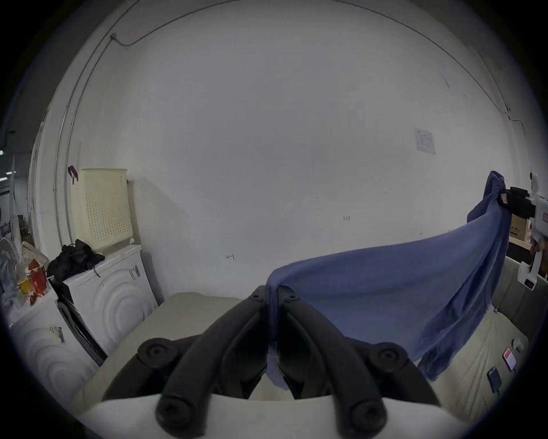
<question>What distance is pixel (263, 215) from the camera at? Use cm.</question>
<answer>81.8 cm</answer>
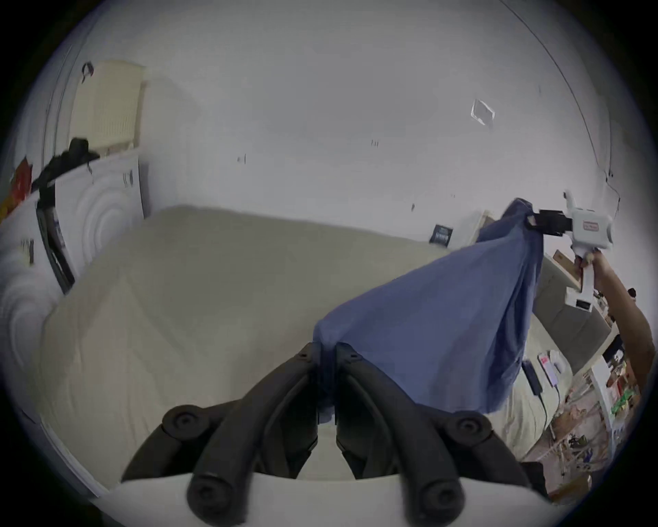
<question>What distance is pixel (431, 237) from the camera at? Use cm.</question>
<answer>119.0 cm</answer>
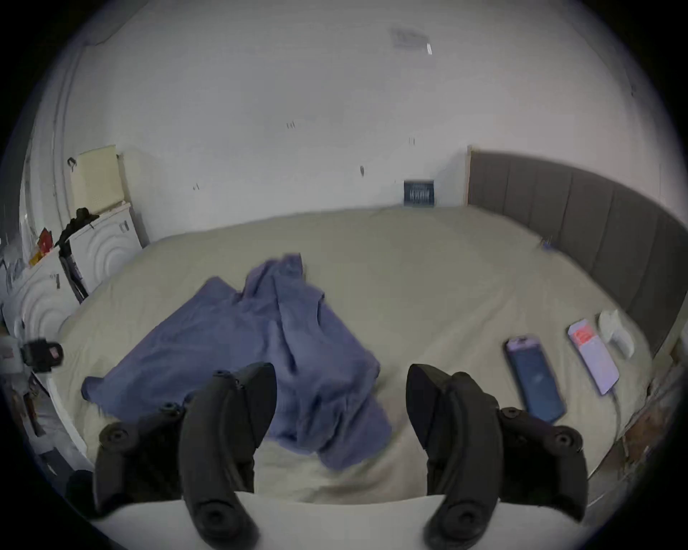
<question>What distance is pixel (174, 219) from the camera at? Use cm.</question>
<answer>100.8 cm</answer>
